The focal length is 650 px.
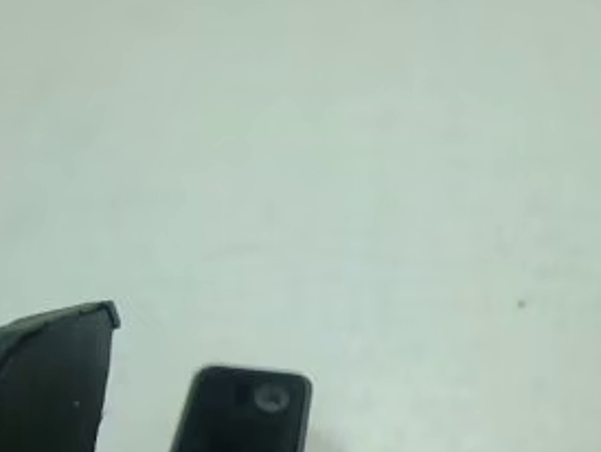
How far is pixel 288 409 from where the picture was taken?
0.15 m

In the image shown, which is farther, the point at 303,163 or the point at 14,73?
the point at 14,73

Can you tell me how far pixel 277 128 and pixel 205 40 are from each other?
0.08 metres

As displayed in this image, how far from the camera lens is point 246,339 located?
7.14 inches

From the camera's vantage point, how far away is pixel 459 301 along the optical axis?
0.20 meters

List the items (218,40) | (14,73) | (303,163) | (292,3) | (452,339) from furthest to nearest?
(292,3) > (218,40) > (14,73) > (303,163) > (452,339)

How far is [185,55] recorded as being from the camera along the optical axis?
32.0 centimetres

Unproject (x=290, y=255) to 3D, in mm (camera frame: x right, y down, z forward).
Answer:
(-3, 10, 211)

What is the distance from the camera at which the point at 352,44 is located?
1.116ft

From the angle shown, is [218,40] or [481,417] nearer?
[481,417]

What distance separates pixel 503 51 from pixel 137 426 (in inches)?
10.74

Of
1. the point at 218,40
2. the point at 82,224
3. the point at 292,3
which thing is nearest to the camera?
the point at 82,224

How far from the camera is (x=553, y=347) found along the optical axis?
0.18m

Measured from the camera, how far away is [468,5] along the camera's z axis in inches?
15.32

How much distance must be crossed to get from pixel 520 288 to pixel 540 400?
0.04 meters

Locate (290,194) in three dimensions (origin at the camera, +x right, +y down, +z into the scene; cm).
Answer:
(-0.3, -1.1, 23.8)

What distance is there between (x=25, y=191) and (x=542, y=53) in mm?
256

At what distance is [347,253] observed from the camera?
0.21 metres

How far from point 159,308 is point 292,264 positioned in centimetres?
4.3

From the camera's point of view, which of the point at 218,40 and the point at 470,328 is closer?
the point at 470,328

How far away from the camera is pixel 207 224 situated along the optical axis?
0.729 ft

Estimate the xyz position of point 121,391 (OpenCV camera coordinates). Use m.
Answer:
(-0.045, 0.042, 0.166)

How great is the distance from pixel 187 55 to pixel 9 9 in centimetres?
9.5
